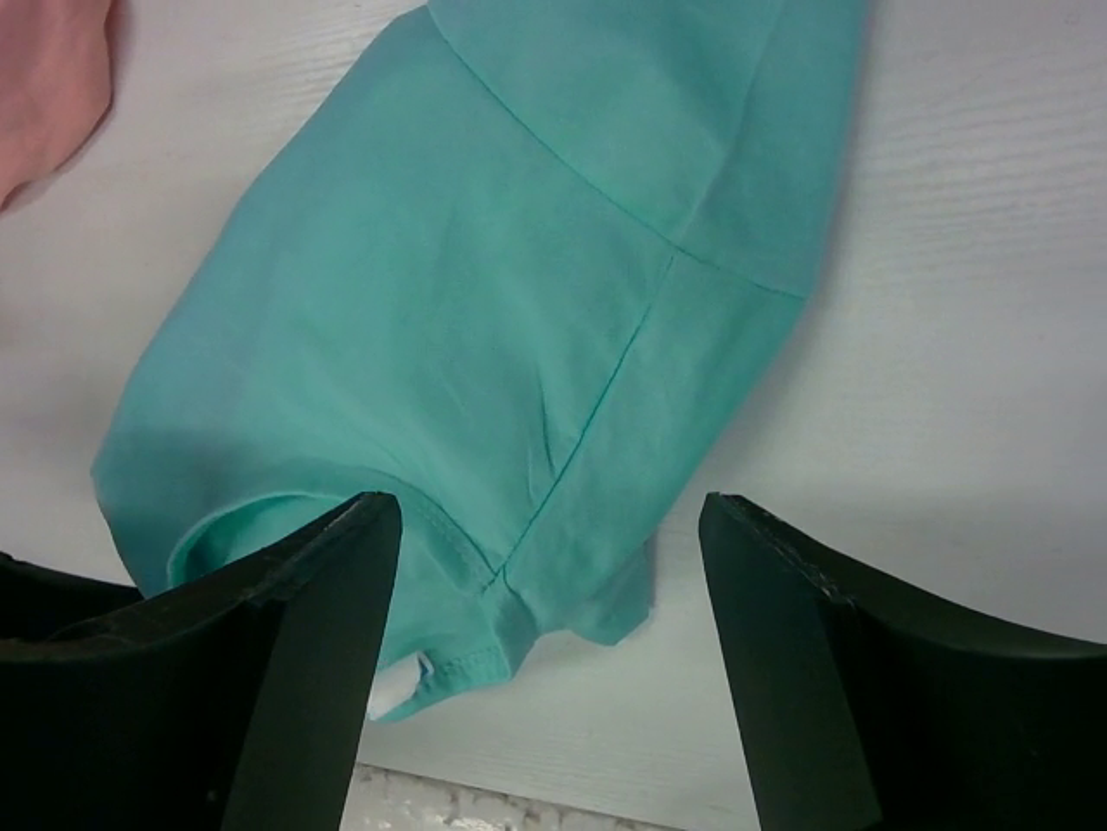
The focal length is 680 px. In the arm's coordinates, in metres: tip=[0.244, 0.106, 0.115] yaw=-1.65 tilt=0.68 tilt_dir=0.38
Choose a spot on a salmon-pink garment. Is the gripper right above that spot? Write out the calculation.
Salmon-pink garment: pixel (56, 70)
Spot straight below the gripper: (629, 422)
Offset right in the image ≈ -0.262 m
Offset up in the image ≈ 0.131 m
Image right, in the arm's axes = (cos(yaw), sin(yaw)) = (cos(-1.65), sin(-1.65)) = (-0.079, -0.997)
Image up, in the arm's axes = (-sin(yaw), cos(yaw)) = (0.997, -0.079)
Move = offset right · image right + offset up · image up = -0.262 · (-0.079, -0.997) + 0.131 · (0.997, -0.079) = (0.151, 0.251) m
Target = tip + move = (0.244, 0.106) + (0.151, 0.251) = (0.395, 0.357) m
Distance to move = √(0.151² + 0.251²) = 0.293 m
Lined up (within 0.02 m)? 0.293 ≥ 0.02, so no
